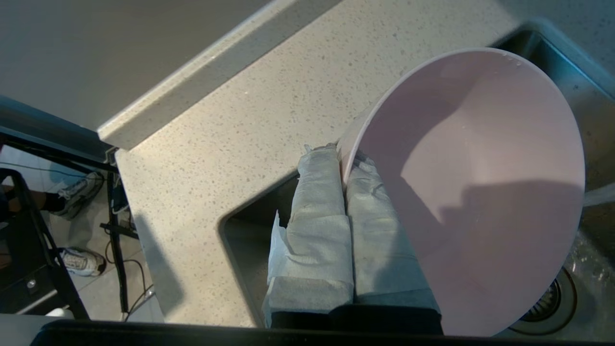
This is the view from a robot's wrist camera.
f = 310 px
Query: Estimate how far point (300, 13) lies from point (354, 78) in the physical scene. Measure in centimeters.
Result: 11
Query: Where along the depth axis is point (205, 211), counting from the camera? Measure in centimeters.
Result: 36
Query: From this vantage point, how far off is point (595, 31)? Measure in centimeters.
Result: 30
Query: If you stretched a string from point (205, 211) straight to point (595, 31), how long would it be? Measure in centimeters.
Result: 44
Query: What's the depth to point (354, 78)? Measure in centimeters.
Result: 36
Query: From this vantage point, how far off is point (163, 118)? Measure in centimeters.
Result: 40
Query: Need depth of point (300, 13) from the camera. Measure in centimeters.
Result: 37
Query: Distance, point (260, 185) to point (163, 118)? Measure in centimeters.
Result: 17
